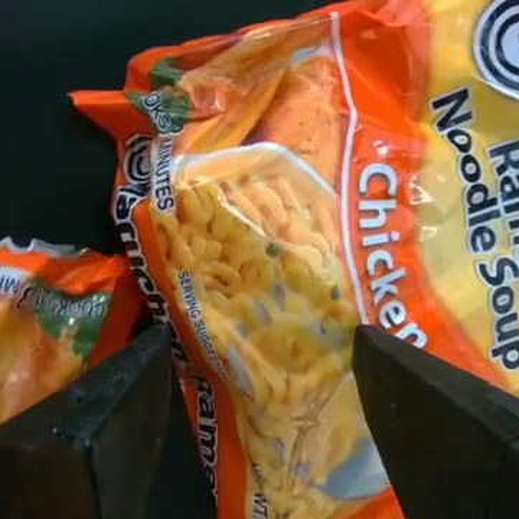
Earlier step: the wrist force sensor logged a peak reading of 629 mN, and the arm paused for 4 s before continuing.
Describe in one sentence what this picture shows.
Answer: Two dark gripper fingers are positioned near a shiny orange packet of chicken ramen noodle soup, with part of another similar packet at the left, against a dark background.
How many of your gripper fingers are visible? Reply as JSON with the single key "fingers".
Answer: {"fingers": 2}
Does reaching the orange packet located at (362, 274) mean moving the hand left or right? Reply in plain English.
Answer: For alignment with the orange packet located at (362, 274), the direction of travel is right.
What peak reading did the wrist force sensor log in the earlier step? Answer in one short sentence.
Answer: The wrist force sensor logged a peak of 629 mN.
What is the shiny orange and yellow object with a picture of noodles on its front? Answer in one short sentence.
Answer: It is a packet of ramen noodle soup.
